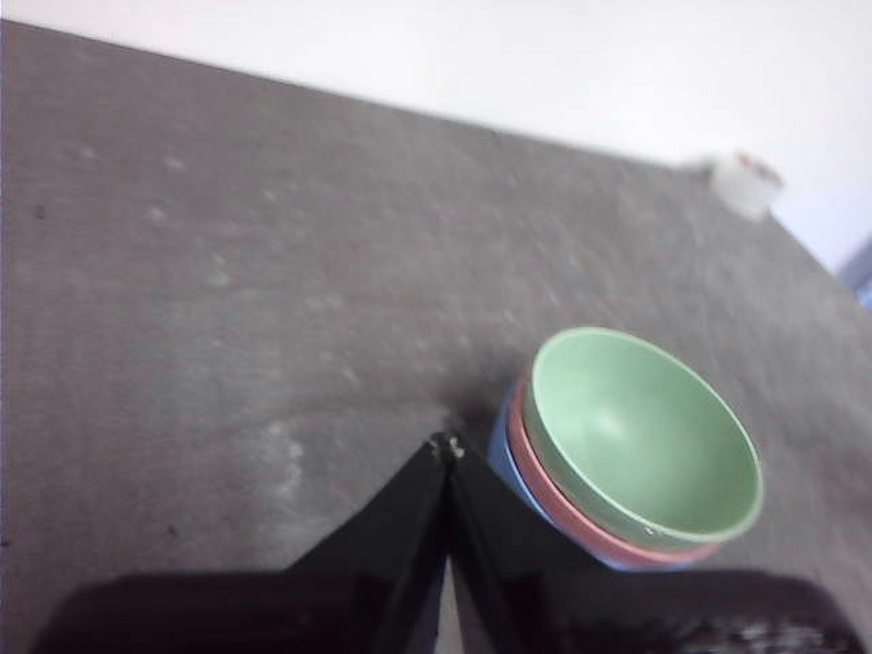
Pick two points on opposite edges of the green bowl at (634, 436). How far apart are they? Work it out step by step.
Real size ~ 14.2 cm
Opposite edges: (543, 346), (733, 536)
Size in pixels = sqrt((733 - 543)**2 + (536 - 346)**2) = 269 px
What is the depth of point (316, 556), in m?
0.084
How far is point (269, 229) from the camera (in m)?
0.525
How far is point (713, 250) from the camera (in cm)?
87.7
